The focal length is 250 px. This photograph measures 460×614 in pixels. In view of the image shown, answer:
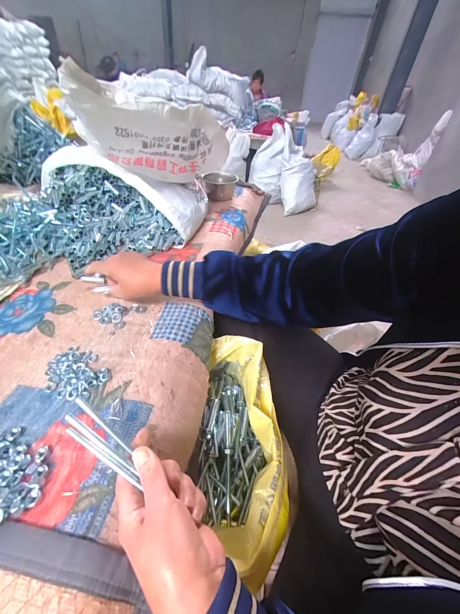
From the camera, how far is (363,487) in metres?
0.24

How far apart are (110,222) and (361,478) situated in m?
0.68

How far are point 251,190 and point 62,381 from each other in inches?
35.50

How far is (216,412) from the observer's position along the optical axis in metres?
0.41

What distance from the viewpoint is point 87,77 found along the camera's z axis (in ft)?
1.26

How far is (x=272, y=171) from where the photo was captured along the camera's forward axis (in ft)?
7.40

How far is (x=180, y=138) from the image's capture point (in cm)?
55.0

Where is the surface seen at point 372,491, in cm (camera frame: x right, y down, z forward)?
(12.9, 16.7, 22.9)

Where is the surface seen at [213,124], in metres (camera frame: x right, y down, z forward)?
(-0.040, -0.441, 0.616)

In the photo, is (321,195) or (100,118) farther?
(321,195)

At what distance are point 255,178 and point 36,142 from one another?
171.9 cm

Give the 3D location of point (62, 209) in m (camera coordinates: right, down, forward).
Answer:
(-0.405, -0.236, 0.614)

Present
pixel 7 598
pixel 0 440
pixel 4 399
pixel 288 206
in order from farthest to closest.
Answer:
pixel 288 206 > pixel 4 399 > pixel 0 440 > pixel 7 598

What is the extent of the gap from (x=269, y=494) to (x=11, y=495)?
10.05 inches

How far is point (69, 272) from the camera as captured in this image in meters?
0.52

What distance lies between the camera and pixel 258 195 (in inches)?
39.08

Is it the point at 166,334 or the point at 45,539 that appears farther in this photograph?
the point at 166,334

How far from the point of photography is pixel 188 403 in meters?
0.34

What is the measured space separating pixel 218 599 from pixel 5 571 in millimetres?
174

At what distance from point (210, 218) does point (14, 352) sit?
1.853 feet

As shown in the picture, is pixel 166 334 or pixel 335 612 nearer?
pixel 335 612

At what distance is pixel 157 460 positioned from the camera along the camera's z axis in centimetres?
23.3

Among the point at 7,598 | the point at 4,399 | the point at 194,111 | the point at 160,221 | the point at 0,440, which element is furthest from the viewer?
the point at 160,221
